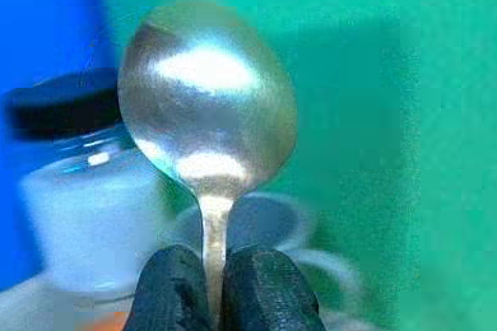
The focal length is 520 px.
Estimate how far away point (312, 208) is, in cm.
31.0
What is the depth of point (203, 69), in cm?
11.4
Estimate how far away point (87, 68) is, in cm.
43.0
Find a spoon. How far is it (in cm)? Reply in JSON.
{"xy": [208, 108], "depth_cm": 11.3}
